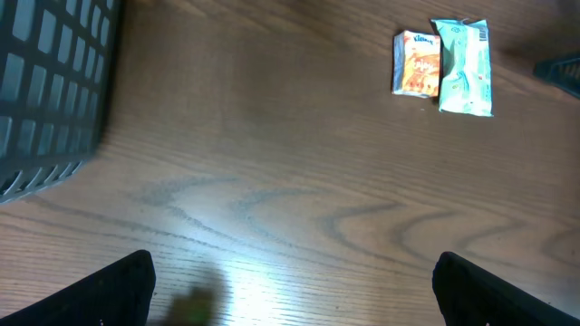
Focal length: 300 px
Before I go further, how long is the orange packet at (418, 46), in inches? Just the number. 3.0
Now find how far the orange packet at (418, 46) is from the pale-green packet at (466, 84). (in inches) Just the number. 3.4
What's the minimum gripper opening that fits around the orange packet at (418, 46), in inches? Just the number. 2.1
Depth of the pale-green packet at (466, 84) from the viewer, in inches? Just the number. 14.9
